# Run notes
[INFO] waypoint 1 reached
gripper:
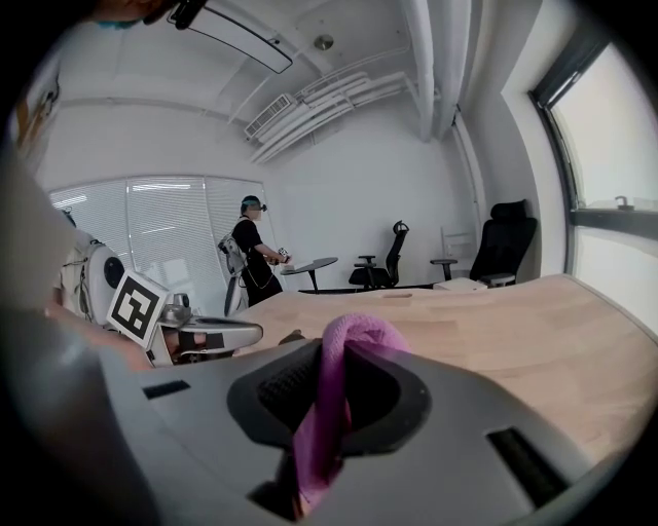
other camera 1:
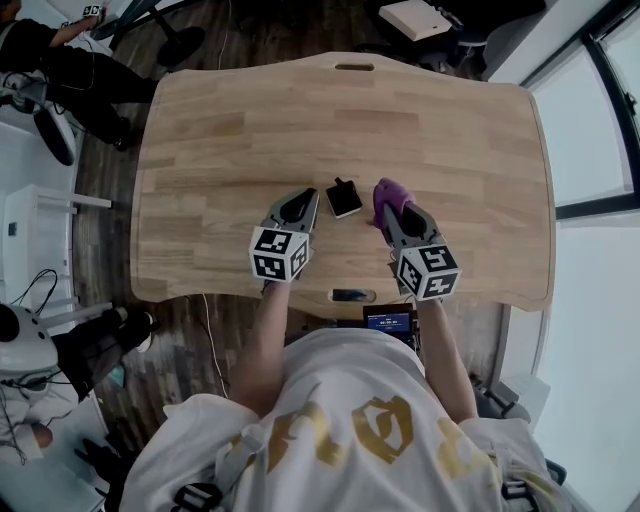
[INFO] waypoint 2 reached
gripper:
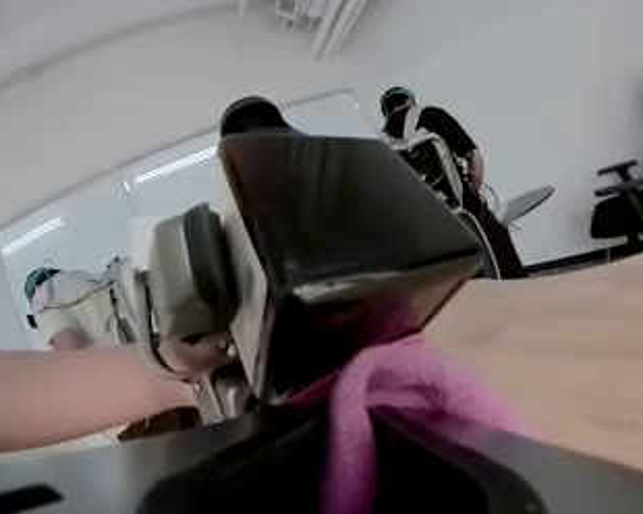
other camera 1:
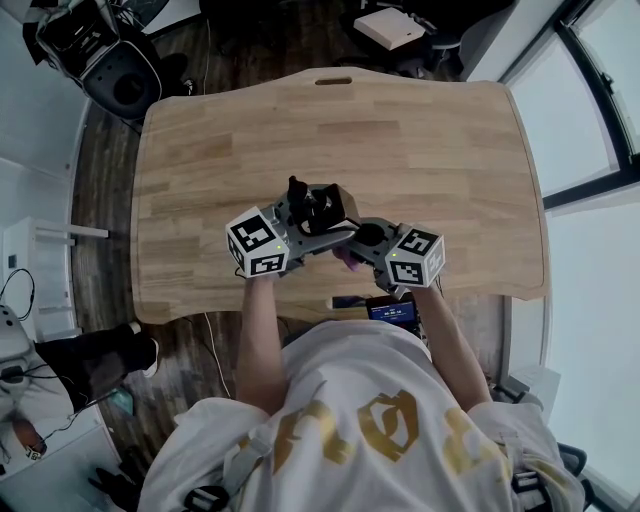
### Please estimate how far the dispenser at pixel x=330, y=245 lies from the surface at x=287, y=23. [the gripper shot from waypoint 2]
Approx. 3.37 metres.

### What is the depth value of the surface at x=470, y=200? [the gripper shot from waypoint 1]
Approx. 1.22 metres.

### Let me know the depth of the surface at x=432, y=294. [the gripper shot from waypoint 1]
Approx. 0.47 metres.

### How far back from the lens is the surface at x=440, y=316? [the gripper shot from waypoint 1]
Approx. 0.34 metres.

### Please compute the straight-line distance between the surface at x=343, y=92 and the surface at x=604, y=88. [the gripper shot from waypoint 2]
Approx. 2.10 metres.

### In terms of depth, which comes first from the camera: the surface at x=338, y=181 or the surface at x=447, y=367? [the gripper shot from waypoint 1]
The surface at x=447, y=367.

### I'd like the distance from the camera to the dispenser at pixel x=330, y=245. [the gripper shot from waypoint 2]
Approx. 0.07 metres.

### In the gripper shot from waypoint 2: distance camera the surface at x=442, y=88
Approx. 2.15 metres.

